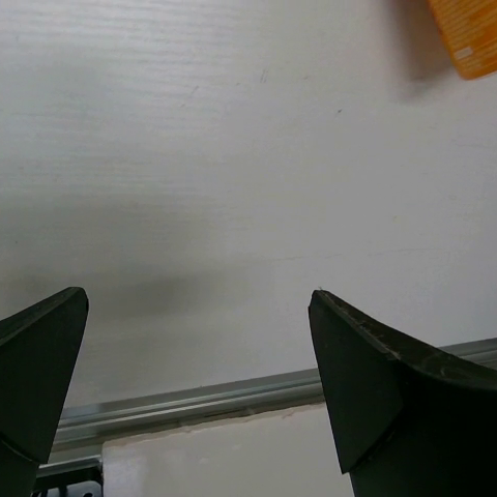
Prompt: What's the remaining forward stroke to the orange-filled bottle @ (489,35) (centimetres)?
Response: 11.6 centimetres

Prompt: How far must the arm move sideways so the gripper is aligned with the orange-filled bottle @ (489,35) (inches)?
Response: right: 5.3 inches

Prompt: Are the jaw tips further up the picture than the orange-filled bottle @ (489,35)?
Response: no

